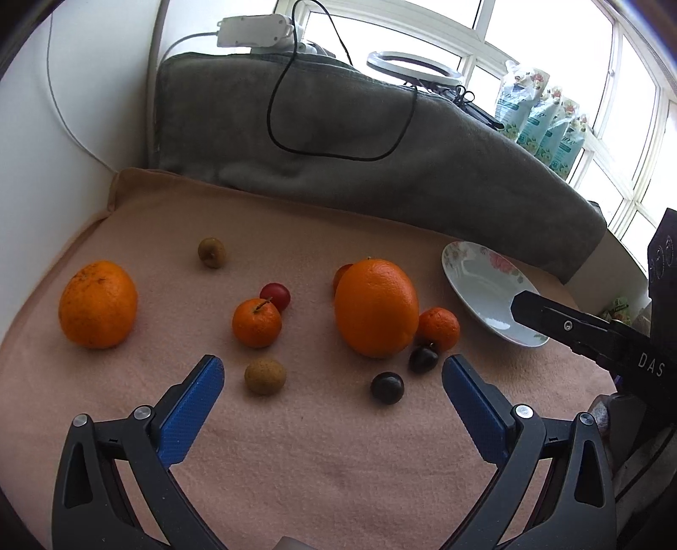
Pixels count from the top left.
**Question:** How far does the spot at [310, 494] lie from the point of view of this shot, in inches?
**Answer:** The depth is 4.5 inches.

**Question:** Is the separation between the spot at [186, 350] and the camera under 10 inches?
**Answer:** yes

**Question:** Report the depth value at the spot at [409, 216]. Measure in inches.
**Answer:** About 13.1 inches from the camera.

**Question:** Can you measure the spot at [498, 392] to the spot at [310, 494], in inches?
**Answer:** About 4.8 inches apart.

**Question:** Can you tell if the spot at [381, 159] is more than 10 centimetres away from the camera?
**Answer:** yes

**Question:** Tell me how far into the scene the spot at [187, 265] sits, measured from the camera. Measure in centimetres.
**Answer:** About 22.3 centimetres from the camera.

